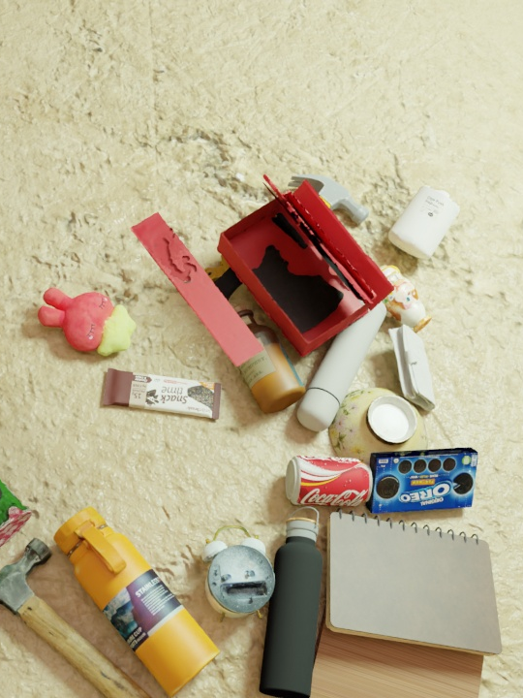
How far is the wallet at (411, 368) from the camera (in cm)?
128.6
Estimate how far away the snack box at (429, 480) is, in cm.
120.1
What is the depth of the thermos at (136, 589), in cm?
104.3
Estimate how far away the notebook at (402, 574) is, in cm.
113.8
